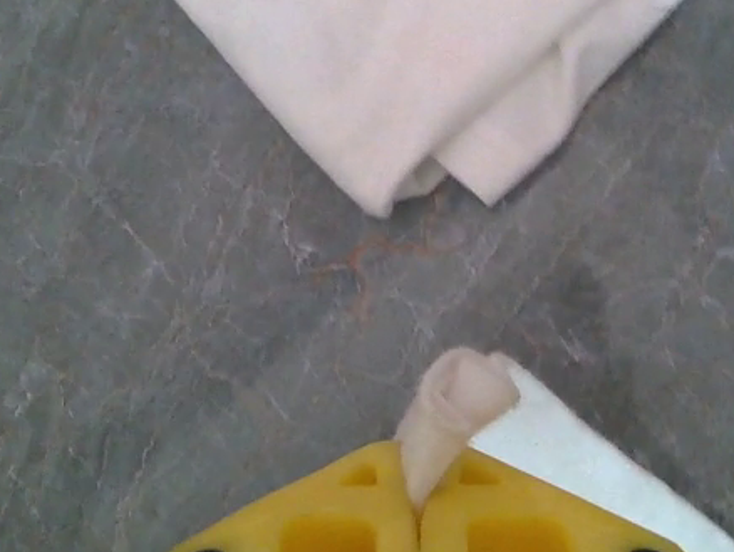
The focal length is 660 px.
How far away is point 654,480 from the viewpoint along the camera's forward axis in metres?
0.204

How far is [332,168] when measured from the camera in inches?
8.40

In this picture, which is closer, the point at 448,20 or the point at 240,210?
the point at 448,20

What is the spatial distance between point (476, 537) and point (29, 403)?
0.247 m

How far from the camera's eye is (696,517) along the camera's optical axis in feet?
0.653

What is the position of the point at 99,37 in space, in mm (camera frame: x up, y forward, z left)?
(98, 270, 109)

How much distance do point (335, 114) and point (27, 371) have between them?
165 mm

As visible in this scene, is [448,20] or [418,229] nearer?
[448,20]

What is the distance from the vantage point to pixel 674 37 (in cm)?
20.7

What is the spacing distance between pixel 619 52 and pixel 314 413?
6.36 inches

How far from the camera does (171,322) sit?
25.5cm

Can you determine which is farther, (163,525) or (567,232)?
(163,525)

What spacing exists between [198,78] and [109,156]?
0.048m

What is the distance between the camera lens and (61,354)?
26.8cm

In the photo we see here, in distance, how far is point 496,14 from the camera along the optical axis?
19.7cm

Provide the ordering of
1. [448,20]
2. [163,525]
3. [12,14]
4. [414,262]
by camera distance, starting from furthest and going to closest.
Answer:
[12,14]
[163,525]
[414,262]
[448,20]

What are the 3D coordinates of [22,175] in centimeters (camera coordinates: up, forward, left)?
(4.2, 27.7, 14.0)

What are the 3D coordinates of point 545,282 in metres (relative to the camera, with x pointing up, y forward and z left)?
(-0.002, 0.217, -0.060)

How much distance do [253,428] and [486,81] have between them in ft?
0.480

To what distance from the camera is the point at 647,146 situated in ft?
0.685

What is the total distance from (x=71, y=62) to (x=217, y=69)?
67 mm

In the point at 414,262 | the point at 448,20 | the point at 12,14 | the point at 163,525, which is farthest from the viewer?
the point at 12,14

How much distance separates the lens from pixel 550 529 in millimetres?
71
